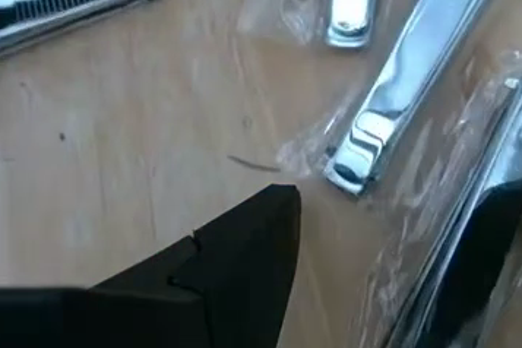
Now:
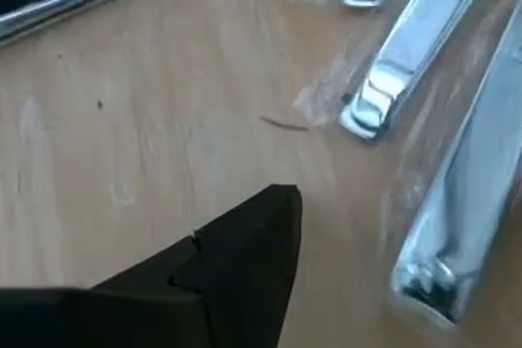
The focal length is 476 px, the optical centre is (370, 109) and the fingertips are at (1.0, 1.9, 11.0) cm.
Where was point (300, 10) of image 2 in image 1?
[277, 48]
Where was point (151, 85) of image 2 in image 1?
[119, 117]
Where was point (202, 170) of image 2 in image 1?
[164, 208]
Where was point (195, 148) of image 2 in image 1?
[159, 185]
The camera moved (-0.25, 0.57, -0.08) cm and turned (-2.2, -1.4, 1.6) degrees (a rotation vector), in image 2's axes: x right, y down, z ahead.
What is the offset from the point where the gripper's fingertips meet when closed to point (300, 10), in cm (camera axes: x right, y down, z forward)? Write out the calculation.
Match in image 1: (277, 48)
Lens distortion: small
With the camera's turn undone = (277, 48) rotated by (2.2, 1.4, -1.6) degrees = (287, 32)
Shift in y = 32 - 10 = 22 px
Pixels from centre = 32 - 109 = -77 px
Depth = (focal length · move down - pixels from centre · move ahead) / shift = (476 · 0.57 - (-77) · (-0.08)) / 22 = (271.32 - 6.16) / 22 = 265.16 / 22 = 12.1 cm
Right of the camera = (x - centre x) · depth / focal length = (300 - 370) · 12.1 / 476 = -1.8 cm
Down from the camera = (y - centre y) · depth / focal length = (10 - 109) · 12.1 / 476 = -2.5 cm
Offset = (right, down, depth) - fingertips = (-1.8, -2.5, 12.1) - (1.0, 1.9, 11.0) = (-2.8, -4.4, 1.1) cm
Would closing now pinch that exact spot? no
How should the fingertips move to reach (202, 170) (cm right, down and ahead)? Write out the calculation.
Match in image 1: (164, 208)
Lens distortion: small
With the camera's turn undone = (164, 208) rotated by (2.2, 1.4, -1.6) degrees = (182, 194)
Shift in y = 194 - 170 = 24 px
Pixels from centre = 194 - 109 = 85 px
Depth = (focal length · move down - pixels from centre · move ahead) / shift = (476 · 0.57 - 85 · (-0.08)) / 24 = (271.32 - (-6.8)) / 24 = 278.12 / 24 = 11.6 cm
Right of the camera = (x - centre x) · depth / focal length = (202 - 370) · 11.6 / 476 = -4.1 cm
Down from the camera = (y - centre y) · depth / focal length = (170 - 109) · 11.6 / 476 = 1.5 cm
Offset = (right, down, depth) - fingertips = (-4.1, 1.5, 11.6) - (1.0, 1.9, 11.0) = (-5.1, -0.4, 0.6) cm
Would closing now pinch that exact spot? no
